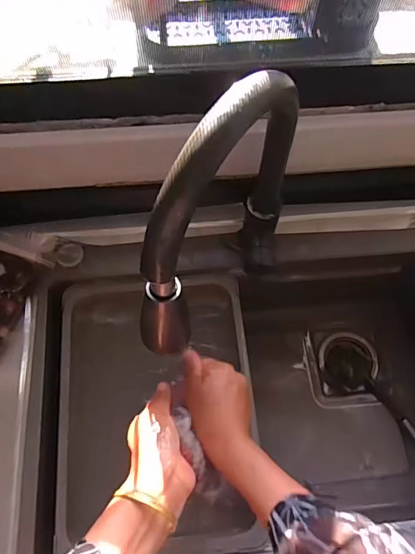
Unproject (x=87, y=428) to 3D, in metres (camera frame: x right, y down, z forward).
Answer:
(-0.152, 0.191, 0.546)

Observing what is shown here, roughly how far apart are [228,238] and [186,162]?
34.1 centimetres

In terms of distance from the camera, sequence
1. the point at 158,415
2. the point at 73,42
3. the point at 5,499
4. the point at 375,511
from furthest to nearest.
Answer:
the point at 375,511, the point at 73,42, the point at 5,499, the point at 158,415

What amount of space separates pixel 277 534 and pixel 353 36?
23.42 inches

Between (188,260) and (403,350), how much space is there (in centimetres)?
46.0

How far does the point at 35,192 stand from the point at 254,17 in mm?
395

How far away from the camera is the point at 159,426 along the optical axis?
16.38 inches

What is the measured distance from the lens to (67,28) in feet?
1.92

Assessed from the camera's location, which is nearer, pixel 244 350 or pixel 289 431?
pixel 244 350

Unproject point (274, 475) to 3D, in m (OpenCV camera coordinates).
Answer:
(0.058, 0.173, 0.376)

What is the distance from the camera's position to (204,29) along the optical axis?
590 mm

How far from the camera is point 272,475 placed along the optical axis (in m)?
0.38

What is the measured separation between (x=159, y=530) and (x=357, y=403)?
1.622ft

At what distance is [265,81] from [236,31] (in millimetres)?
348

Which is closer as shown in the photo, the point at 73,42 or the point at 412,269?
the point at 73,42

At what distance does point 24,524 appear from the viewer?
1.597 feet

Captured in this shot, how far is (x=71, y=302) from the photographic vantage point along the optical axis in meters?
0.61

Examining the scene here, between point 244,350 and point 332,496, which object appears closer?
point 244,350

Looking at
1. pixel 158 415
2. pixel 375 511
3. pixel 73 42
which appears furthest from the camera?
pixel 375 511

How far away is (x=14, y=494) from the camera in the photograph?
0.50 meters

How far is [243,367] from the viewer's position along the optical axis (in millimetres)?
584

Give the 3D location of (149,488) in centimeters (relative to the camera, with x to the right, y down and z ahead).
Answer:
(-4.9, 18.0, 36.6)

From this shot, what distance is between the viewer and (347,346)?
79.3cm
